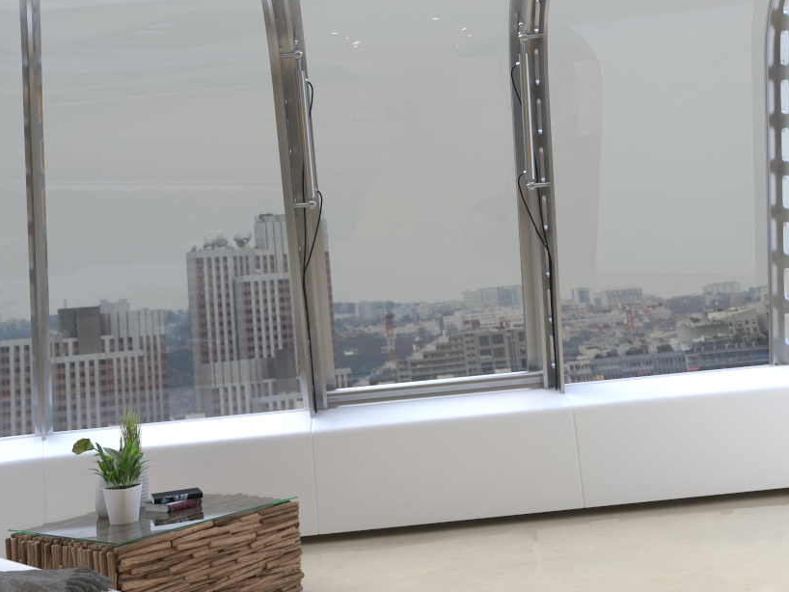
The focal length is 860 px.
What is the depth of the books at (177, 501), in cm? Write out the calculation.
Edges: (145, 505), (202, 497)
Actual size ≈ 26.8 cm
Apparent size = √((202 - 145)² + (505 - 497)²) = 58 px
Distance = focal length × actual size / apparent size = 860 × 26.8 / 58 = 397.4 cm
